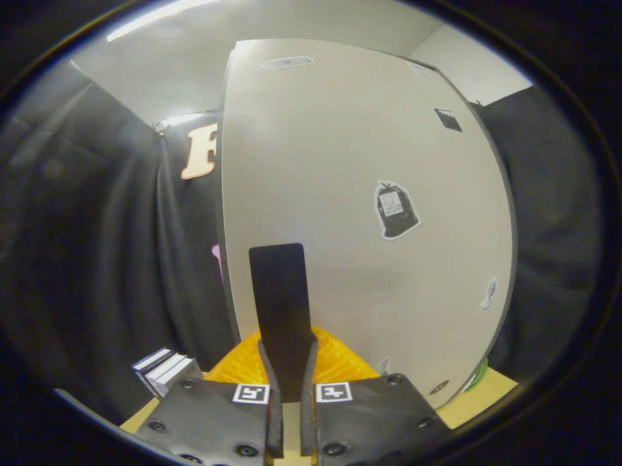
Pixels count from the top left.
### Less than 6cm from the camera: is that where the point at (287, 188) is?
No.

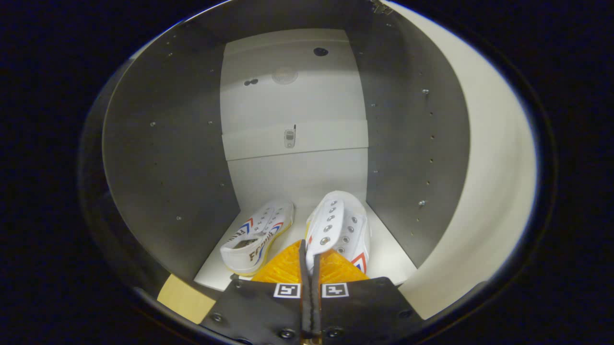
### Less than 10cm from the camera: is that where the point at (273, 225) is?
No.

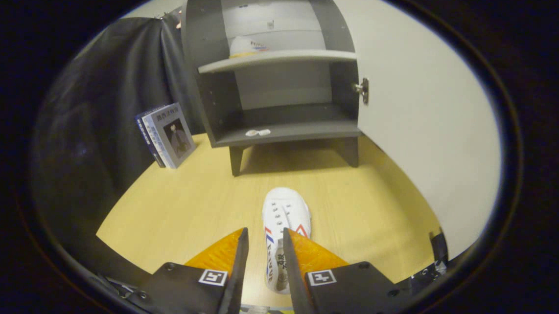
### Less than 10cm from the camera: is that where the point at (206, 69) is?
No.

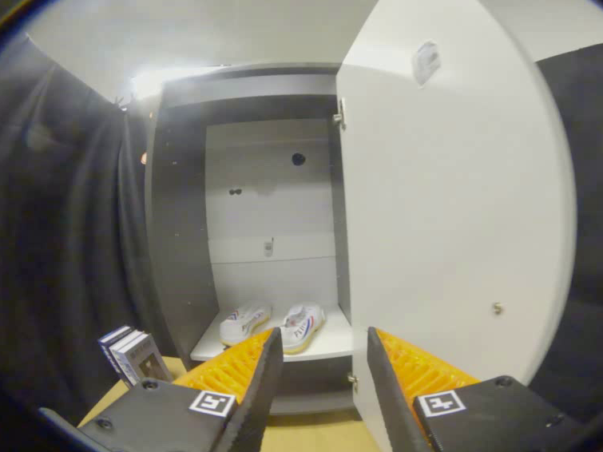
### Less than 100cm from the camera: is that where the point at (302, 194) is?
Yes.

